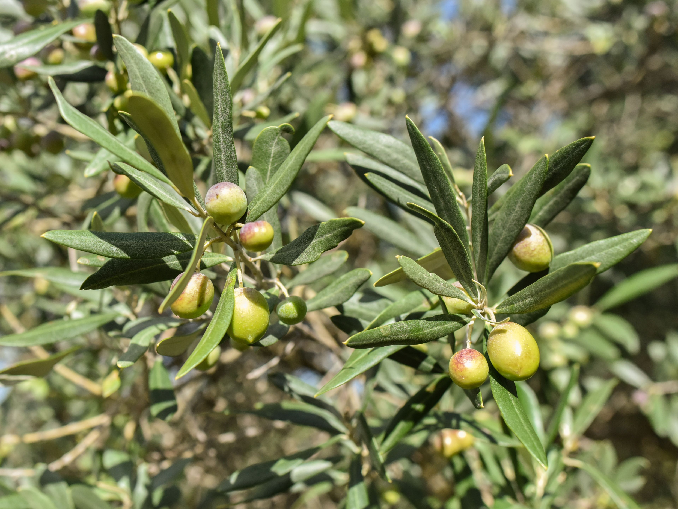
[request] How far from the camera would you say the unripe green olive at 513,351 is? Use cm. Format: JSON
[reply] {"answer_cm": 20}
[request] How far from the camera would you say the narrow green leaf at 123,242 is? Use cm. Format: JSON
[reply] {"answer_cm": 20}
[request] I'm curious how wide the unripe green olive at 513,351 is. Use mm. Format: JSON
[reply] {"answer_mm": 16}
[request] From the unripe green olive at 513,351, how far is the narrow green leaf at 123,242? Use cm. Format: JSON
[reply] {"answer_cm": 13}
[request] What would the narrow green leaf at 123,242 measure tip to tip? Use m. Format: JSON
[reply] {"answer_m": 0.05}
